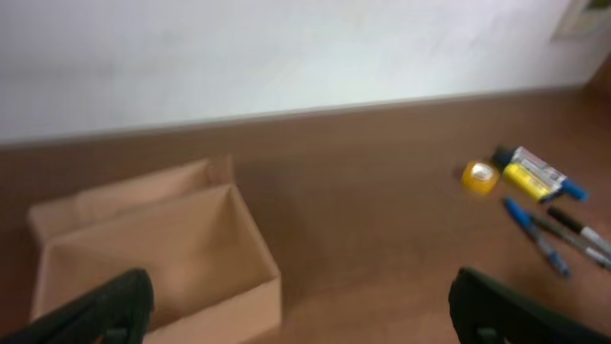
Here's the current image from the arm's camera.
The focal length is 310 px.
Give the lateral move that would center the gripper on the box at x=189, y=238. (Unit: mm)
144 millimeters left
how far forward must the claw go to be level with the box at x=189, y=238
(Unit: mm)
235 millimeters
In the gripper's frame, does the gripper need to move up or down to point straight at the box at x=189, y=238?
down
